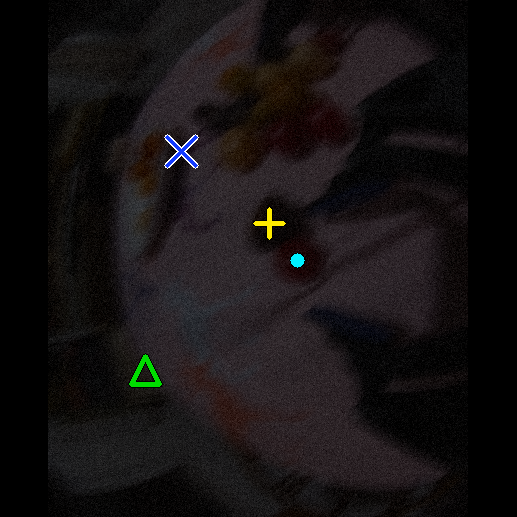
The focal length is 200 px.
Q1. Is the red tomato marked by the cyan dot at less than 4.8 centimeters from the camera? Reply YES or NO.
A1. NO

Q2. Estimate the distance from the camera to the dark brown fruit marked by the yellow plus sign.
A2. approximately 12.6 centimeters

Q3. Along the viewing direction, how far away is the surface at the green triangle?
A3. approximately 108.4 centimeters

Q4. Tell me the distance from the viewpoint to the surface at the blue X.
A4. approximately 25.3 centimeters

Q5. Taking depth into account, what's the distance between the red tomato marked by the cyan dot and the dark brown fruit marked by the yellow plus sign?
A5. approximately 3.0 centimeters

